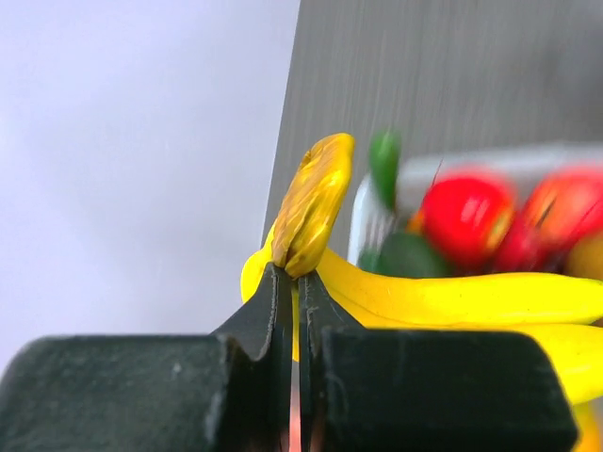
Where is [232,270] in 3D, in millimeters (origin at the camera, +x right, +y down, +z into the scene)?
(-119, 73, 630)

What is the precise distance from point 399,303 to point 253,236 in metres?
0.515

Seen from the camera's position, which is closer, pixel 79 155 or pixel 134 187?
pixel 79 155

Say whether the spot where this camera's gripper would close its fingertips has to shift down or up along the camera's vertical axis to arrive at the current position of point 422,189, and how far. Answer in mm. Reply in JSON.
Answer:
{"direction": "up", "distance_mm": 62}

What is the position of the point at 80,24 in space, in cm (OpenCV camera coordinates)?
(-26.2, -24.0, 43.2)

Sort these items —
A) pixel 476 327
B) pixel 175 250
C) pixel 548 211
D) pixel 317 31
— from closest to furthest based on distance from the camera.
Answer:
pixel 476 327 < pixel 548 211 < pixel 175 250 < pixel 317 31

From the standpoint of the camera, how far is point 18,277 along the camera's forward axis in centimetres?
40.6

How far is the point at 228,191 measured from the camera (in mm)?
612

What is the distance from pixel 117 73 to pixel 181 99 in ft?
0.301

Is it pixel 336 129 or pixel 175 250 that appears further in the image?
pixel 336 129

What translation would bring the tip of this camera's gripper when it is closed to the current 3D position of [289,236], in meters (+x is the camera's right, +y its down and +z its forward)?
(-0.001, -0.015, -0.025)

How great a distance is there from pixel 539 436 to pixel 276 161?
667 mm

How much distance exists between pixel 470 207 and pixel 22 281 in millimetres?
472

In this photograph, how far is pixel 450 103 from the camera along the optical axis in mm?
485

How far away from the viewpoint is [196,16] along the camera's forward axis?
1.777 ft

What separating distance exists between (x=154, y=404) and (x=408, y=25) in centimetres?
62.4

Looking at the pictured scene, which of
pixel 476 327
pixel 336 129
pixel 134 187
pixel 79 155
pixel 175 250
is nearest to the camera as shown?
pixel 476 327

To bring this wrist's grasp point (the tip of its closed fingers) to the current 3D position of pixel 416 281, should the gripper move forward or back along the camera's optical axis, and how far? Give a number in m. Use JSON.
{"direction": "forward", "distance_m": 0.025}

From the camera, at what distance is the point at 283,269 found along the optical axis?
0.133m

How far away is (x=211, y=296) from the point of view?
0.603 m

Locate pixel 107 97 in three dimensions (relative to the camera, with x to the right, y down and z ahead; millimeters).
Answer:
(-245, -164, 461)

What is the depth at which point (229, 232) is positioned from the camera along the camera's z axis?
2.034ft

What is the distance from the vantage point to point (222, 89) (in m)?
0.587

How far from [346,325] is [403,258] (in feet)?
0.916

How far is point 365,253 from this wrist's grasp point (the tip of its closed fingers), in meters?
0.269

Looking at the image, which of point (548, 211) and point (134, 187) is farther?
point (134, 187)

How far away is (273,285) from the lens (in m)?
0.117
